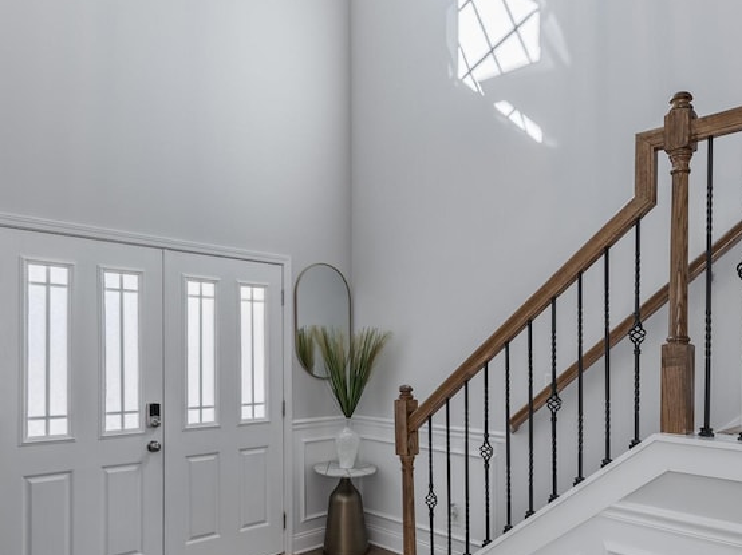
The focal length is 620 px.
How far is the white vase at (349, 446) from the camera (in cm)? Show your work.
Edge pixels: (347, 422), (347, 471)
Physical span ≈ 33.3 cm
Span in pixels = 471 - 422 = 49 px
Depth = focal length × physical span / span in pixels = 620 × 33.3 / 49 = 421.3 cm
